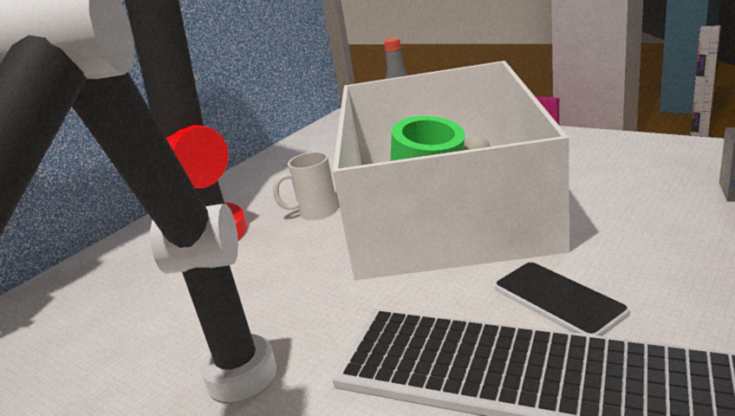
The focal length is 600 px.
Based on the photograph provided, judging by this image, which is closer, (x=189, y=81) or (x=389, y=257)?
(x=389, y=257)

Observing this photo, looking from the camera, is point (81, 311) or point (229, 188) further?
point (229, 188)

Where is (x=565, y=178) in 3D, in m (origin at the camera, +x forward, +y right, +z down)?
(0.775, 0.256, -0.039)

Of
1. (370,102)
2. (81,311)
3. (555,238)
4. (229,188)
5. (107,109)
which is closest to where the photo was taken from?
(107,109)

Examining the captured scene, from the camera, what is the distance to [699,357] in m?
0.600

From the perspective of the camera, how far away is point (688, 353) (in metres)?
0.610

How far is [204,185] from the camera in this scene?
0.948 m

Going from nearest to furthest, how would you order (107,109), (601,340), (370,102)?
(107,109) < (601,340) < (370,102)

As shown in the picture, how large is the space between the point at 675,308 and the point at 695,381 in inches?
5.41

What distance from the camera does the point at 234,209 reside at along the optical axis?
1040mm

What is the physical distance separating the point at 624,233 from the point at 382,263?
1.128 feet

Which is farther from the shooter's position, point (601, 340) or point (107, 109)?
point (601, 340)

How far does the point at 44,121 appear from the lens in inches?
15.18

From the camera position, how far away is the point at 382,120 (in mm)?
1152

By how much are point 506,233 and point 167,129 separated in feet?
1.729

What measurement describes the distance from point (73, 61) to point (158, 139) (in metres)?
0.108

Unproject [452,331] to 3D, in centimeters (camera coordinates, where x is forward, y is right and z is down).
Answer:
(69.4, 9.8, 14.3)

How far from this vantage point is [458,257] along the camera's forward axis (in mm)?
831

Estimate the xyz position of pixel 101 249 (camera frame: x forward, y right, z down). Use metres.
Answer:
(1.063, -0.470, 0.073)

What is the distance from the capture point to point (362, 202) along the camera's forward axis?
2.600 feet

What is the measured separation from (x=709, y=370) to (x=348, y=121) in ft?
2.162

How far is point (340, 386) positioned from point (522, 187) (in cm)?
34.3

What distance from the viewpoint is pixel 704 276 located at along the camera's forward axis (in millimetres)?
736
